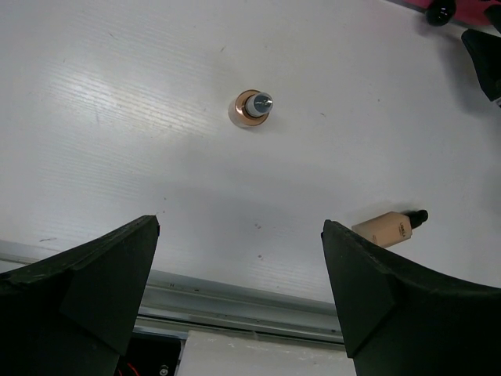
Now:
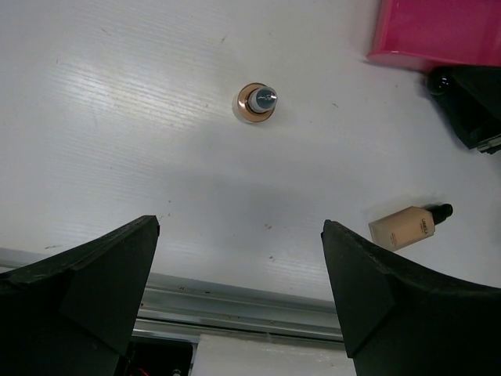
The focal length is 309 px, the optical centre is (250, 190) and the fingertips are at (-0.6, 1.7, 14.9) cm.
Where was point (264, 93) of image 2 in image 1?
[261, 98]
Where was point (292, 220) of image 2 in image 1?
[280, 221]
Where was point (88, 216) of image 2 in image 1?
[84, 211]
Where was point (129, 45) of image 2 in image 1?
[134, 49]
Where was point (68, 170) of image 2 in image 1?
[67, 165]
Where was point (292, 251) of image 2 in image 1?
[279, 250]
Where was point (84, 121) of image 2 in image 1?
[86, 119]
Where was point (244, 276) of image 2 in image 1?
[233, 274]
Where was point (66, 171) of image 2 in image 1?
[65, 165]
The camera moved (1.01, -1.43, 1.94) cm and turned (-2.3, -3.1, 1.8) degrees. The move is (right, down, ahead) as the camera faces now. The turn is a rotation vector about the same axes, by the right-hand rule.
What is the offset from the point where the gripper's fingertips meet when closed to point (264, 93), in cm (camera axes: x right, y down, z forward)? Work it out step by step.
Same point in image 1: (261, 98)
Lens distortion: small
With the camera's turn undone = (261, 98) rotated by (2.3, 3.1, -1.8) degrees = (275, 83)
Parallax in x = 275 - 264 = 11 px
Pixels from centre = 275 - 250 = 25 px
Depth = (focal length * move right - pixels from centre * move ahead) / parallax = (309 * 1.01 - 25 * 1.94) / 11 = (312.09 - 48.5) / 11 = 263.59 / 11 = 24.0 cm
Right of the camera = (x - centre x) * depth / focal length = (264 - 250) * 24.0 / 309 = 1.1 cm
Down from the camera = (y - centre y) * depth / focal length = (93 - 190) * 24.0 / 309 = -7.5 cm
From the fingertips = (right, down, depth) - fingertips = (1.1, -7.5, 24.0) - (-0.6, 1.7, 14.9) = (1.7, -9.2, 9.1) cm
Between the fingers? no
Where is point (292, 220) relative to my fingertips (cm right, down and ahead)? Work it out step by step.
Same point in image 1: (280, 221)
Lens distortion: small
With the camera's turn undone = (280, 221) rotated by (2.3, 3.1, -1.8) degrees = (298, 207)
Parallax in y = 207 - 220 = -13 px
Pixels from centre = 207 - 190 = 17 px
Depth = (focal length * move down - pixels from centre * move ahead) / parallax = (309 * (-1.43) - 17 * 1.94) / (-13) = (-441.87 - 32.98) / (-13) = -474.85 / (-13) = 36.5 cm
Right of the camera = (x - centre x) * depth / focal length = (292 - 250) * 36.5 / 309 = 5.0 cm
Down from the camera = (y - centre y) * depth / focal length = (220 - 190) * 36.5 / 309 = 3.5 cm
From the fingertips = (right, down, depth) - fingertips = (5.0, 3.5, 36.5) - (-0.6, 1.7, 14.9) = (5.6, 1.8, 21.6) cm
Between the fingers? no
